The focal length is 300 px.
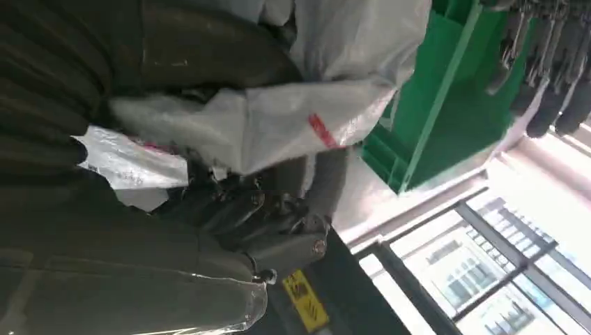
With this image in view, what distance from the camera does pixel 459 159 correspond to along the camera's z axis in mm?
540

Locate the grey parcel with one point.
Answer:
[292,118]
